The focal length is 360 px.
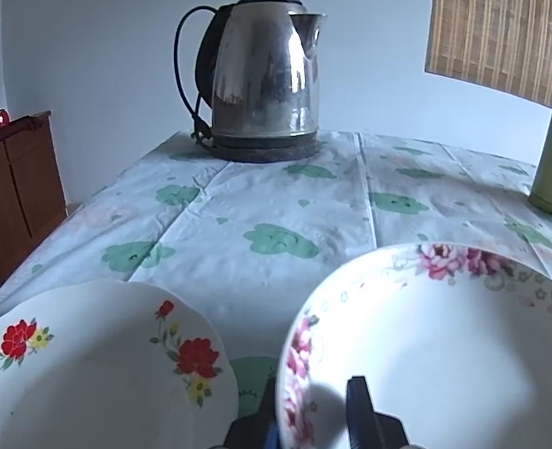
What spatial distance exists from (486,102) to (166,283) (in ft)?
6.081

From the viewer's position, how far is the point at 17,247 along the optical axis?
1.686 m

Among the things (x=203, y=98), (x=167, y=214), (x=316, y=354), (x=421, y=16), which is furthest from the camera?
(x=421, y=16)

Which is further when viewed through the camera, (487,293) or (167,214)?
(167,214)

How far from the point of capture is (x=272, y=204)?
0.357 metres

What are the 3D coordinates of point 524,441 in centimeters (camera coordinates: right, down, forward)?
(10.8, 9.0, 10.4)

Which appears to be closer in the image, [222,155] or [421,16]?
[222,155]

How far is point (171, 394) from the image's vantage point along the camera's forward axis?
5.84 inches

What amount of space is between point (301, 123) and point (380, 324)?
1.291 ft

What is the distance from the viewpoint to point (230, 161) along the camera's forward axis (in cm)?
48.7

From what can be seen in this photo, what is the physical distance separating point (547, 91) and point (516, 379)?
2016mm

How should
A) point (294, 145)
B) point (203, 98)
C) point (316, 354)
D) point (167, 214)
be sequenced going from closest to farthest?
point (316, 354)
point (167, 214)
point (294, 145)
point (203, 98)

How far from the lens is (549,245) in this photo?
1.000 ft

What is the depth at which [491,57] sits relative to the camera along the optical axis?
56.36 inches

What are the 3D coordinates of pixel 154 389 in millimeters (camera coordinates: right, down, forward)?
(-63, 78, 155)

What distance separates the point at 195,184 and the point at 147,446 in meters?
0.319

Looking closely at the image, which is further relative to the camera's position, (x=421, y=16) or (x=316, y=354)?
(x=421, y=16)

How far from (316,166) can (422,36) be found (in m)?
1.451

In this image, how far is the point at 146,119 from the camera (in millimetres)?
1857

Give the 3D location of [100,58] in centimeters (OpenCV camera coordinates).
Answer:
(-101.3, -99.6, 170.7)

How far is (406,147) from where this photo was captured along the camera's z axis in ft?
1.925

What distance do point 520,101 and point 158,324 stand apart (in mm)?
1998

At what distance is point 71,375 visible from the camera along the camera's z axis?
0.165 meters
